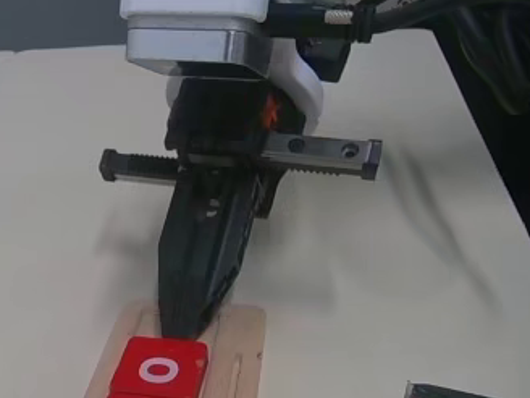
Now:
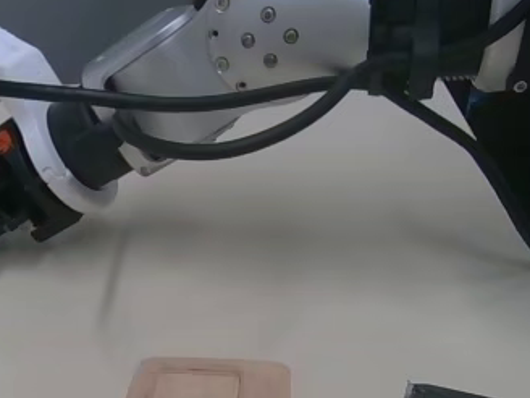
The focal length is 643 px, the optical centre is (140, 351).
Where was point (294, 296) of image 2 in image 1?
[280, 251]
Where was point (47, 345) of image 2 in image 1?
[40, 290]
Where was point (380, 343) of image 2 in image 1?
[358, 296]
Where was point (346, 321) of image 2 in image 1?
[327, 274]
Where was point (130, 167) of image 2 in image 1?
moved
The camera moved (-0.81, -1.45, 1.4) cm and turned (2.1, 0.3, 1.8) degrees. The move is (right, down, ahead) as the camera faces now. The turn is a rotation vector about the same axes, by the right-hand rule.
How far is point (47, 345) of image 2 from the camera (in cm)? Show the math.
In image 1: (40, 290)
Lens distortion: small
Corrected for the turn = (40, 290) rotated by (-2.1, -0.3, -1.8) degrees = (35, 317)
Disparity in y = 317 − 345 = -28 px
Pixels from centre = 317 − 351 = -34 px
Depth = (focal length × move down − pixels from centre × move ahead) / disparity = (643 × (-1.45) − (-34) × 1.4) / (-28) = (-932.35 − (-47.6)) / (-28) = -884.75 / (-28) = 31.6 cm
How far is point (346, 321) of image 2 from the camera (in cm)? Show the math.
In image 1: (327, 274)
Lens distortion: small
Corrected for the turn = (327, 274) rotated by (-2.1, -0.3, -1.8) degrees = (321, 292)
Disparity in y = 292 − 321 = -29 px
Pixels from centre = 292 − 351 = -59 px
Depth = (focal length × move down − pixels from centre × move ahead) / disparity = (643 × (-1.45) − (-59) × 1.4) / (-29) = (-932.35 − (-82.6)) / (-29) = -849.75 / (-29) = 29.3 cm
